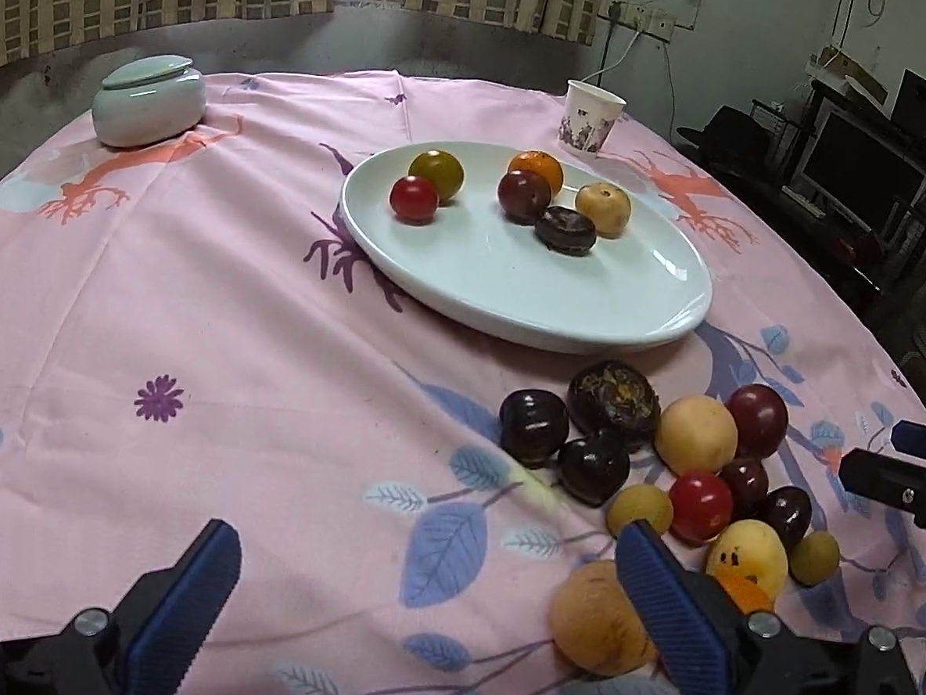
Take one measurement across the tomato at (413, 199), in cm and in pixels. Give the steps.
Actual size ≈ 3.3 cm
Opposite edges: (389, 199), (439, 199)
Size in the image = 439 − 389 = 50 px
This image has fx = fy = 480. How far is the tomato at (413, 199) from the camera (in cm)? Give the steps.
Distance from the camera = focal length × actual size ÷ size in the image = 480 × 3.3 ÷ 50 = 31.7 cm
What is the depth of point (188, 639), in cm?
7.8
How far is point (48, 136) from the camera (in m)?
0.855
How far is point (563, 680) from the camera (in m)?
0.138
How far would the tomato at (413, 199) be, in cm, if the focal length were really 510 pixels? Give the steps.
Distance from the camera = focal length × actual size ÷ size in the image = 510 × 3.3 ÷ 50 = 33.7 cm
